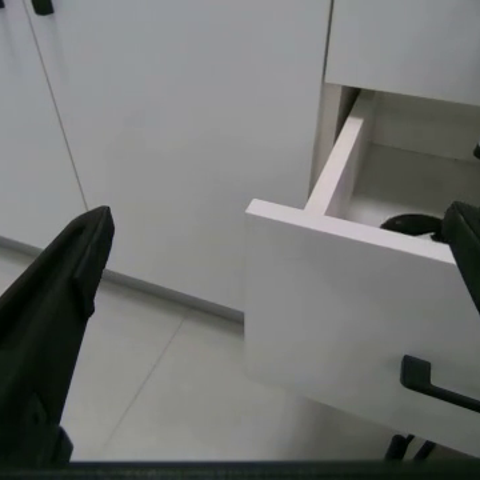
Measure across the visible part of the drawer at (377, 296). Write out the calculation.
Physical span: about 34.6 cm
Edges: (355, 102), (393, 427)
Span in pixels = sqrt((393 - 355)^2 + (427 - 102)^2) = 327 px
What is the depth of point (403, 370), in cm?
33.0
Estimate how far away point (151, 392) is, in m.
0.750
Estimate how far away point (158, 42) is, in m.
0.506
